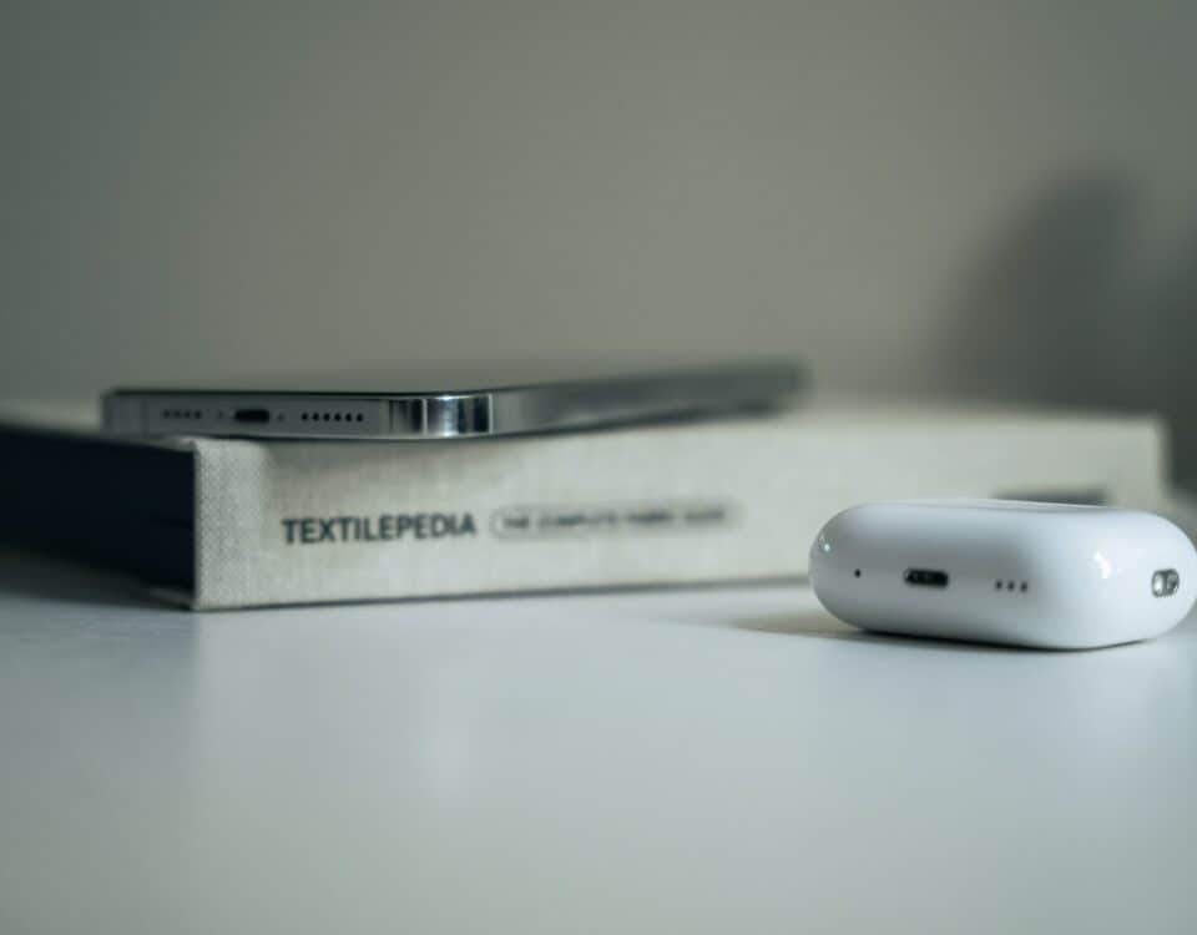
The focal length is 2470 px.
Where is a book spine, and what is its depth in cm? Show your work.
Location: (605, 501)
Edge pixels: (201, 539), (1158, 456)
Size in pixels = sqrt((1158 - 201)^2 + (539 - 456)^2) = 961 px
Real size: about 18.3 cm
Depth = focal length * real size / size in pixels = 2470 * 18.3 / 961 = 47.0 cm
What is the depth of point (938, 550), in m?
0.40
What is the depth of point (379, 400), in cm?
43.7
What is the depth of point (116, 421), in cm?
47.3
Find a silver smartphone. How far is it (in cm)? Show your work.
Location: (453, 404)
Edge pixels: (104, 419), (802, 384)
Size in pixels = sqrt((802 - 104)^2 + (419 - 384)^2) = 699 px
Real size: about 12.9 cm
Depth = focal length * real size / size in pixels = 2470 * 12.9 / 699 = 45.6 cm
